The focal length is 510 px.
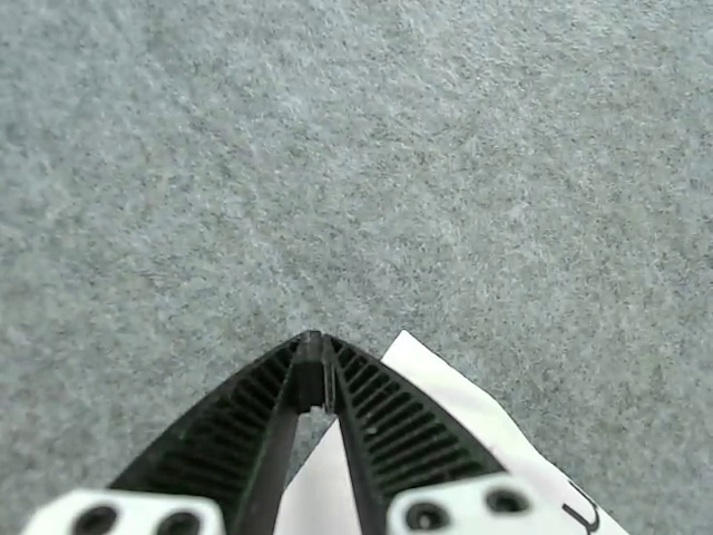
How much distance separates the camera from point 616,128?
206 millimetres

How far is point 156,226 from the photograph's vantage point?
0.512 ft

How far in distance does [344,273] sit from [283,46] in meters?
0.09

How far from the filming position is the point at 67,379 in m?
0.14

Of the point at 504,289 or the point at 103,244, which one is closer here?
the point at 103,244

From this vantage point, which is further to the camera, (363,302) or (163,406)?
(363,302)

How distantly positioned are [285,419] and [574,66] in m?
0.19

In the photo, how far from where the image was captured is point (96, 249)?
15.0cm

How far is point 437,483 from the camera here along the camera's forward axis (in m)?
0.08

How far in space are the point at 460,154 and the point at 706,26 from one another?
152mm

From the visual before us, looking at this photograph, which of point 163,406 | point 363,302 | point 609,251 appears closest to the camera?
point 163,406

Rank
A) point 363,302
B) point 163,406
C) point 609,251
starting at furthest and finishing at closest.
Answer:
1. point 609,251
2. point 363,302
3. point 163,406

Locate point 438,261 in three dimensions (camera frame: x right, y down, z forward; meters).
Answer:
(0.032, -0.001, 0.174)

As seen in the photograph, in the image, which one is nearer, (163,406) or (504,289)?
(163,406)

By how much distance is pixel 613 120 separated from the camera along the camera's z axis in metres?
0.21

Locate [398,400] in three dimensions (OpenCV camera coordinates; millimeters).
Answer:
(10, 27, 101)

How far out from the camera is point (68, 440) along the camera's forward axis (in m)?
0.14

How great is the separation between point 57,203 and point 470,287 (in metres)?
0.13

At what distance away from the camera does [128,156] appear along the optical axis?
0.16 m

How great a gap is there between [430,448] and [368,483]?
12 millimetres

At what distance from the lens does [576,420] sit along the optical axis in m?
0.17

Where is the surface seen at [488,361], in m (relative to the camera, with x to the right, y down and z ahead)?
(0.047, 0.033, 0.169)

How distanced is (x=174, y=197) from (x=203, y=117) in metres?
0.03
